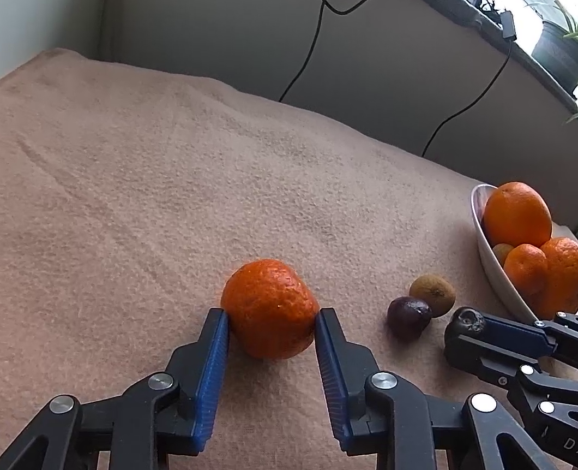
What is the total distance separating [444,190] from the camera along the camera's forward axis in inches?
12.32

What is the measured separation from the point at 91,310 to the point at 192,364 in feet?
0.199

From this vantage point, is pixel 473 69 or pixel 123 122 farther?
pixel 473 69

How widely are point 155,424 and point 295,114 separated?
269mm

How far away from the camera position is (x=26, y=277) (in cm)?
11.1

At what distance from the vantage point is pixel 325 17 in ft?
1.135

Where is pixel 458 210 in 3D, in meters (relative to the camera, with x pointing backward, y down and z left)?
(-0.296, -0.023, -0.165)

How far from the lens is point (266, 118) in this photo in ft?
0.857

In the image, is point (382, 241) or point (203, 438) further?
point (382, 241)

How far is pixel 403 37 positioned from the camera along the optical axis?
0.365 metres

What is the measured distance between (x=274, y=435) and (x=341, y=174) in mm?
185

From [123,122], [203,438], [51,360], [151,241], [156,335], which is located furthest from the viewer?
[123,122]

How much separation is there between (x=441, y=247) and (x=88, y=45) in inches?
17.61

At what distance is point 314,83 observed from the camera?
40.8cm

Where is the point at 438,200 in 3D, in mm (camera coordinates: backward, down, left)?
(-289, -31, -139)

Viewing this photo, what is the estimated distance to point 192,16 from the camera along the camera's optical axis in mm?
336

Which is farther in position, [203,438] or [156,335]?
[156,335]

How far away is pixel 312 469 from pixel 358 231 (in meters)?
0.145

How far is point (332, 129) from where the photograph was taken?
0.956 feet

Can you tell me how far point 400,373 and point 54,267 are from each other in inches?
6.80

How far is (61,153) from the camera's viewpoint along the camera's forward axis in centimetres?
16.0

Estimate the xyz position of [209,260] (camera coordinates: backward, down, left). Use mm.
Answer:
(-157, 12, 38)

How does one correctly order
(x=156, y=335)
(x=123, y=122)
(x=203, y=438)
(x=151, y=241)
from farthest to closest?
(x=123, y=122) > (x=151, y=241) > (x=156, y=335) > (x=203, y=438)
